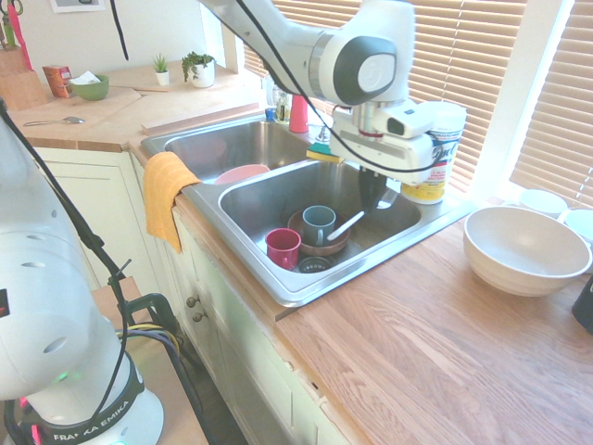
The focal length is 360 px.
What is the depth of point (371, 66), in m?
0.455
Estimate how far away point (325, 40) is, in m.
0.461
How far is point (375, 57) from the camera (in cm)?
45.2
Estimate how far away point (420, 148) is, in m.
0.534
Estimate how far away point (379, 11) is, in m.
0.468
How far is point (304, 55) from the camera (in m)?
0.482
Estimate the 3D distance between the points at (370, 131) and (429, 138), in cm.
9.1
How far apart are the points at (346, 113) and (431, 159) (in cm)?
17.4
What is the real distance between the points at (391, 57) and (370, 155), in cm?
17.7
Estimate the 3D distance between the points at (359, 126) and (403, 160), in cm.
8.7
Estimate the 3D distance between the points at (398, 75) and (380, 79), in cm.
6.1
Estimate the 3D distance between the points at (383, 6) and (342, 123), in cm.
20.0
